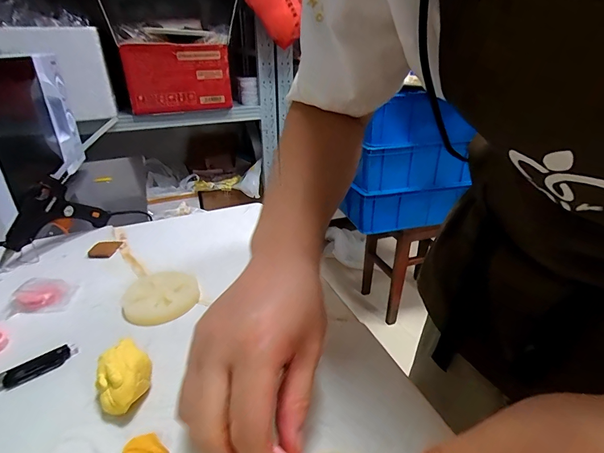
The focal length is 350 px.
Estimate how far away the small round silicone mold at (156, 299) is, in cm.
39.4
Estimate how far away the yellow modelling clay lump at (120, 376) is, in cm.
28.5
